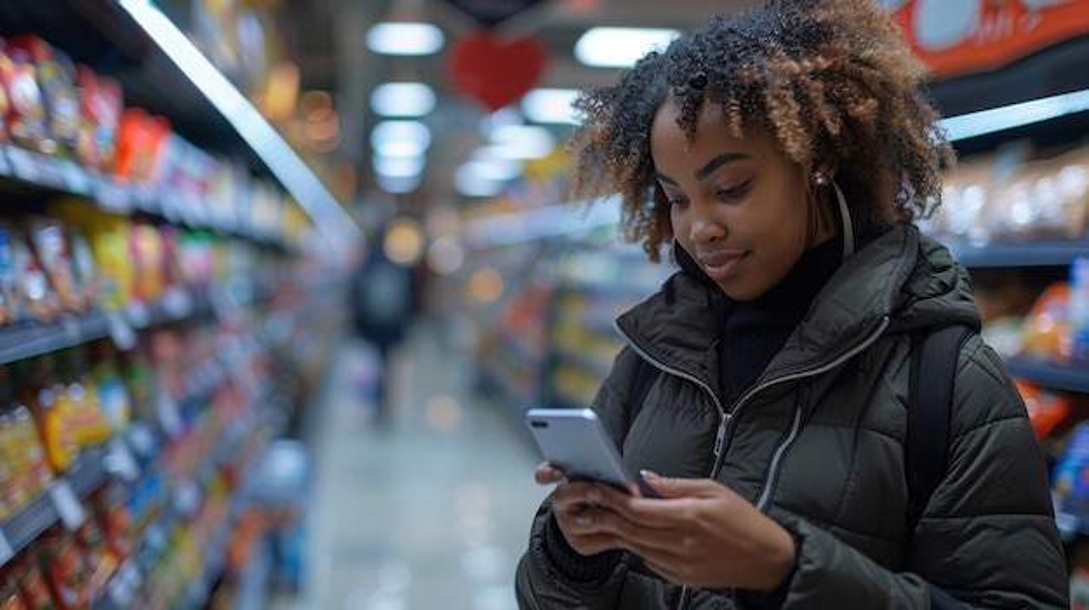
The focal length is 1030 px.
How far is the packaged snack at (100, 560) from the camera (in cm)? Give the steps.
Edge pixels: (87, 512), (105, 587)
Physical span ~ 19.2 cm
Span in the image = sqrt((105 - 87)**2 + (587 - 512)**2) = 77 px
Depth = focal length * physical span / span in the image = 1030 * 19.2 / 77 = 256.8 cm
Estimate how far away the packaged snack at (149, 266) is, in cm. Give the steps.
Edge pixels: (144, 222), (150, 302)
Physical span ~ 24.9 cm
Span in the image = sqrt((150 - 144)**2 + (302 - 222)**2) = 80 px
Depth = focal length * physical span / span in the image = 1030 * 24.9 / 80 = 320.6 cm
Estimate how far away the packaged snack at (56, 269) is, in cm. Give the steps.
Edge pixels: (43, 217), (69, 309)
Physical span ~ 23.1 cm
Span in the image = sqrt((69 - 43)**2 + (309 - 217)**2) = 96 px
Depth = focal length * physical span / span in the image = 1030 * 23.1 / 96 = 247.8 cm
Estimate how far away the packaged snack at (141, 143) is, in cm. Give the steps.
Edge pixels: (143, 109), (117, 177)
Physical span ~ 21.7 cm
Span in the image = sqrt((143 - 117)**2 + (177 - 109)**2) = 73 px
Depth = focal length * physical span / span in the image = 1030 * 21.7 / 73 = 306.2 cm
